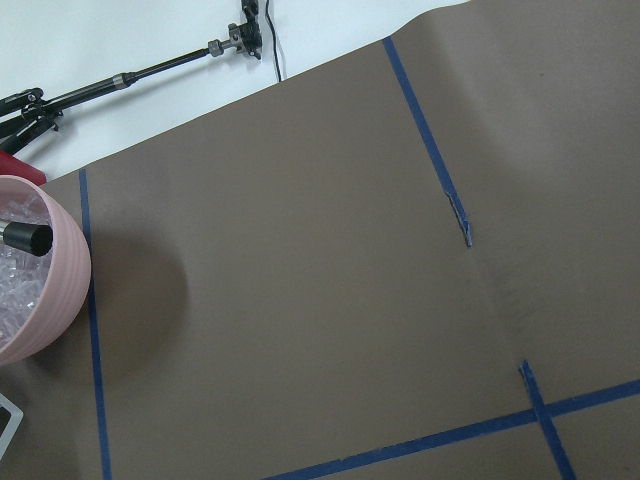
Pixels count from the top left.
is the camera less than 30 cm away from pixel x=394, y=98
A. No B. Yes
Answer: A
What depth would a depth sensor at the camera report for pixel x=618, y=274?
A. 37.6 cm B. 158.6 cm C. 77.2 cm
Answer: A
Could you estimate how far pixel x=389, y=249 is from the camera?
A. 43.7 cm B. 65.8 cm C. 99.0 cm
Answer: A
Which lies at the greater depth: pixel x=167, y=234 or pixel x=343, y=297?
A. pixel x=167, y=234 B. pixel x=343, y=297
Answer: A
What distance separates pixel x=167, y=234 from pixel x=33, y=297?
A. 28.1 cm B. 55.8 cm C. 14.2 cm
Answer: C
Estimate the real-world distance between pixel x=343, y=297 and pixel x=618, y=274.
A. 22.9 cm B. 14.6 cm
Answer: A
For this image, is pixel x=33, y=297 less than 20 cm away from the camera?
A. No B. Yes
Answer: A
Pixel x=53, y=241 is how far from the camera?
A. 42.9 cm B. 19.8 cm C. 93.2 cm
Answer: A
